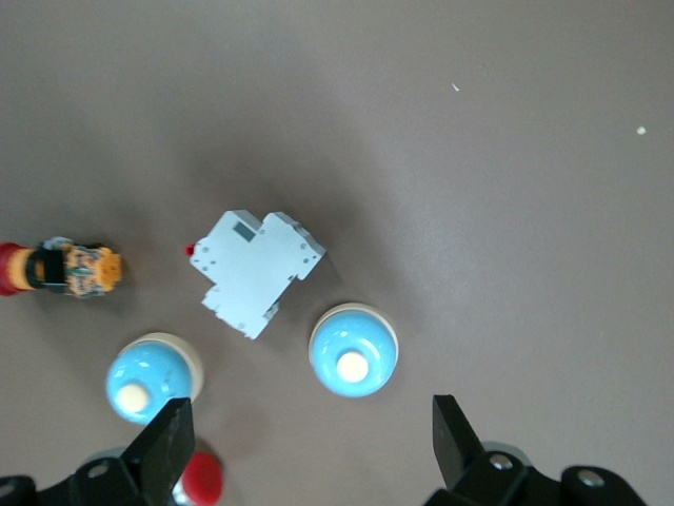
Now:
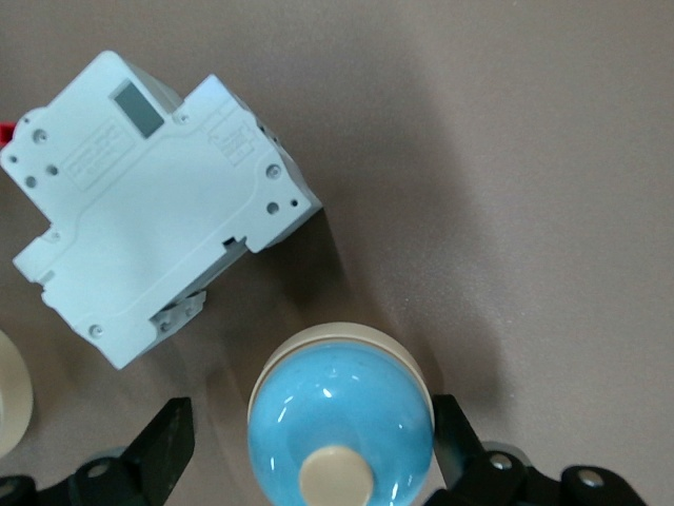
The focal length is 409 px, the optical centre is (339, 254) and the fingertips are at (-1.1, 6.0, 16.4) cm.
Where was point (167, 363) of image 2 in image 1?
[265, 338]
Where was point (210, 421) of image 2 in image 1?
[289, 359]
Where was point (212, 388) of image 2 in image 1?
[288, 345]
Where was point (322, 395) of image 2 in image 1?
[341, 335]
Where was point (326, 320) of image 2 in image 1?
[338, 303]
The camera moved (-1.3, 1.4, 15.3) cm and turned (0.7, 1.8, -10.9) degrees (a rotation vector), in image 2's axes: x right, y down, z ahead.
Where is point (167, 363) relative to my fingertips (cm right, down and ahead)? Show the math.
In image 1: (265, 338)
Lens distortion: small
Without the rotation = (265, 338) rotated by (-0.7, -1.8, 10.9) degrees = (236, 327)
Parallax in x = 236 − 167 = 69 px
Pixels from centre = 236 − 339 = -103 px
Depth = (focal length × move right − pixels from centre × move ahead) ÷ parallax = (409 × (-1.3) − (-103) × 15.3) ÷ 69 = (-531.7 − (-1575.9)) ÷ 69 = 1044.2 ÷ 69 = 15.1 cm
Right of the camera = (x − centre x) × depth ÷ focal length = (167 − 339) × 15.1 ÷ 409 = -6.4 cm
Down from the camera = (y − centre y) × depth ÷ focal length = (363 − 254) × 15.1 ÷ 409 = 4.0 cm
From the fingertips = (right, down, depth) − fingertips = (-6.4, 4.0, 15.1) − (-1.1, 6.0, 16.4) = (-5.3, -2.0, -1.3) cm
Between the fingers? no
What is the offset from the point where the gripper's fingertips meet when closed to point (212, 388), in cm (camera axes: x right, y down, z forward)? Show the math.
In image 1: (288, 345)
Lens distortion: small
Without the rotation = (288, 345) rotated by (-0.7, -1.8, 10.9) degrees = (258, 338)
Parallax in y = 338 − 388 = -50 px
Pixels from centre = 338 − 254 = 84 px
Depth = (focal length × move down − pixels from centre × move ahead) ÷ parallax = (409 × 1.4 − 84 × 15.3) ÷ (-50) = (572.6 − 1285.2) ÷ (-50) = -712.6 ÷ (-50) = 14.3 cm
Right of the camera = (x − centre x) × depth ÷ focal length = (212 − 339) × 14.3 ÷ 409 = -4.4 cm
Down from the camera = (y − centre y) × depth ÷ focal length = (388 − 254) × 14.3 ÷ 409 = 4.7 cm
From the fingertips = (right, down, depth) − fingertips = (-4.4, 4.7, 14.3) − (-1.1, 6.0, 16.4) = (-3.3, -1.3, -2.1) cm
Between the fingers? maybe
